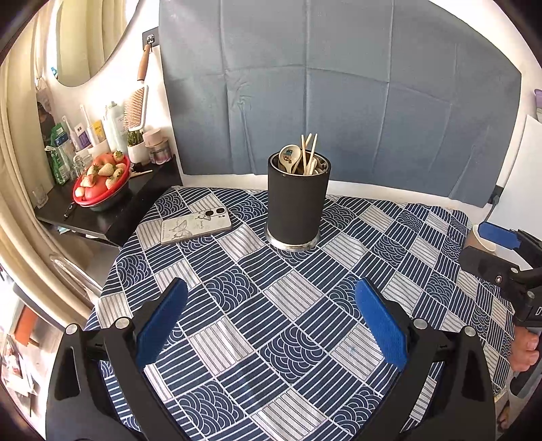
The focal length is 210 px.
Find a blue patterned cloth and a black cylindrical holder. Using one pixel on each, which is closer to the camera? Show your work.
Blue patterned cloth: at (288, 322), depth: about 29.1 cm
Black cylindrical holder: at (296, 207), depth: about 33.5 cm
Depths: 29.1 < 33.5
Closer to the camera: blue patterned cloth
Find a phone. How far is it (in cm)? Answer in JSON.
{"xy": [196, 226], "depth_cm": 43.2}
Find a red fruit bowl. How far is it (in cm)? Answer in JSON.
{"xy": [101, 180], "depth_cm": 35.1}
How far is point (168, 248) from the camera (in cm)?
39.6
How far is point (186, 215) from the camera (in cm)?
45.6
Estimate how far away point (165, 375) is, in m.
0.21
